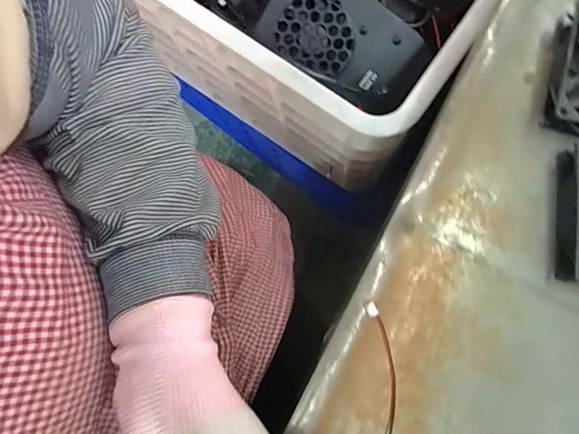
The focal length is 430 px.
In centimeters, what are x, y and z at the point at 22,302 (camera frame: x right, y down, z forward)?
(-10.3, 3.3, 17.9)

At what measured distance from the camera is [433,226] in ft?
0.950

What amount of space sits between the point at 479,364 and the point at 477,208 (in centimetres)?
10.4

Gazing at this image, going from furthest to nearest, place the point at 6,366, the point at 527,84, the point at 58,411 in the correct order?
the point at 527,84 > the point at 58,411 > the point at 6,366

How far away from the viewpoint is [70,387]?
0.692 feet

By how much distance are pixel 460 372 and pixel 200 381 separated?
17.2 cm

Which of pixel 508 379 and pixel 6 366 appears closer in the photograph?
pixel 6 366

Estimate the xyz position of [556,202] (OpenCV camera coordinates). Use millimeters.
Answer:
(188, -10, 286)

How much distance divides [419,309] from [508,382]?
7.3 cm

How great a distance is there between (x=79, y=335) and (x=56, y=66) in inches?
4.87

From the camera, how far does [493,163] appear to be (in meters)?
0.290

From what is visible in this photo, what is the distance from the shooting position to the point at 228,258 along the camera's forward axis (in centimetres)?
40.7

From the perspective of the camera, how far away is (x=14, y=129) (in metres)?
0.182

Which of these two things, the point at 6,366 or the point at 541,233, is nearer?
the point at 6,366

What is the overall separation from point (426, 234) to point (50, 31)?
9.44 inches

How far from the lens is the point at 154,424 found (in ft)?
0.617

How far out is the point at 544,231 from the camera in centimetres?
28.4

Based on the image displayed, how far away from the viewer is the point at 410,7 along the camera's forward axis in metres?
0.515

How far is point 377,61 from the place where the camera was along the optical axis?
48.1 cm

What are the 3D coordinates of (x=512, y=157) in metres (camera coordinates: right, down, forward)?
(0.159, -0.042, 0.290)

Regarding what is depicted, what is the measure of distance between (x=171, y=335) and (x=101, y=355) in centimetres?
4.9

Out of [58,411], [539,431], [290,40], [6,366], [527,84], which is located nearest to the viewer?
[6,366]
